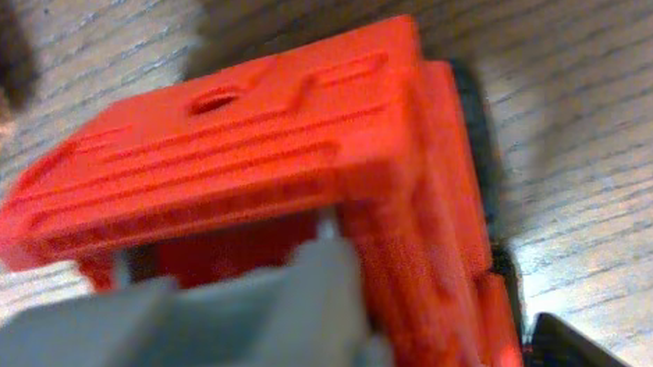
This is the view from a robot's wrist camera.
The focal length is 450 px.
Need depth of point <34, 57> from the camera. Measure in millimeters. Roughly is fine.
Answer:
Around 96 millimeters
Does point <316, 67> lie farther from the camera than point <36, 152>? Return a boolean.
Answer:
False
Tell me the distance from the viewpoint to point <535, 337>. Measure in millimeters. Roughly is fine.
Answer:
Around 88 millimeters
